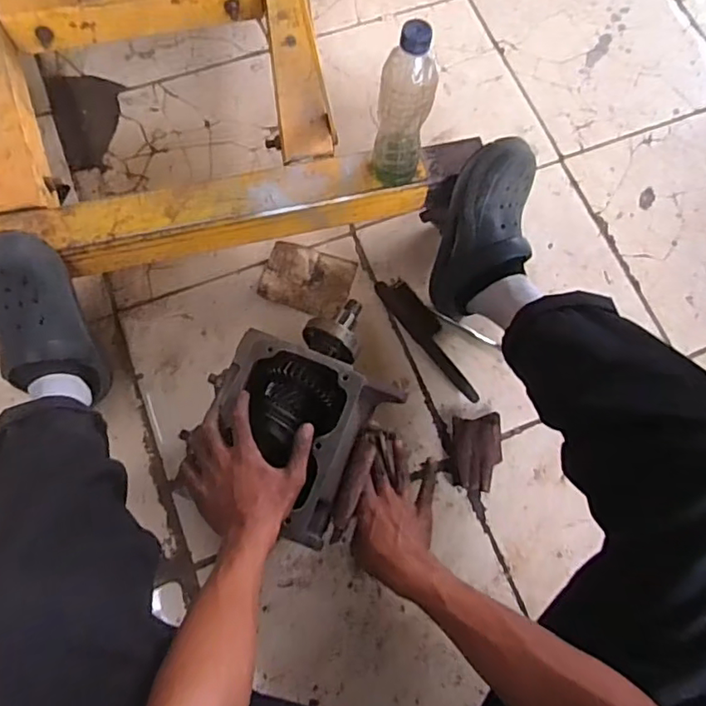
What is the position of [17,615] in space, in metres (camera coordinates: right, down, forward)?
(-0.227, 0.177, 0.386)

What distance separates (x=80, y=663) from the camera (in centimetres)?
38.4

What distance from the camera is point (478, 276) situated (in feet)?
2.71

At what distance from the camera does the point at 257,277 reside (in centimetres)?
91.5

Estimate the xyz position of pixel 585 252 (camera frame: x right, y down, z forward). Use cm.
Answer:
(39.3, -17.0, 96.5)

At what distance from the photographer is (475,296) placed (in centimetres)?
84.1

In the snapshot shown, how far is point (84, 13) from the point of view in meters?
0.87

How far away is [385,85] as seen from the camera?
63.5 centimetres

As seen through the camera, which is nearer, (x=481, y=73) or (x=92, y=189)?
(x=92, y=189)

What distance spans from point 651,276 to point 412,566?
2.243 feet

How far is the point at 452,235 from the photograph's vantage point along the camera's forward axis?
830 mm

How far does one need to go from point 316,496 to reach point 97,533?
0.22 metres

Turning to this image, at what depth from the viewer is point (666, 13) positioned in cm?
113.1

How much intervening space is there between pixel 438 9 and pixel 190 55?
479 mm

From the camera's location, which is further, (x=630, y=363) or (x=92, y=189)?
(x=92, y=189)

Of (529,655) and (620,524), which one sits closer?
(529,655)

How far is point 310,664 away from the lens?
0.76m

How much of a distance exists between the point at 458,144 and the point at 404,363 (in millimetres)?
333

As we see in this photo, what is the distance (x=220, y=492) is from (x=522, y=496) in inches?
18.36

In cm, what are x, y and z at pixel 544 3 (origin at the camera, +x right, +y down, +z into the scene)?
(37.9, -69.1, 113.2)

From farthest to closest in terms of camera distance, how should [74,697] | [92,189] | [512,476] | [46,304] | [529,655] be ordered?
[92,189], [512,476], [46,304], [529,655], [74,697]

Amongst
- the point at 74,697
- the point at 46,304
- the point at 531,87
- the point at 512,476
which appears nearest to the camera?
the point at 74,697

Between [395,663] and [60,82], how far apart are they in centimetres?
109.7
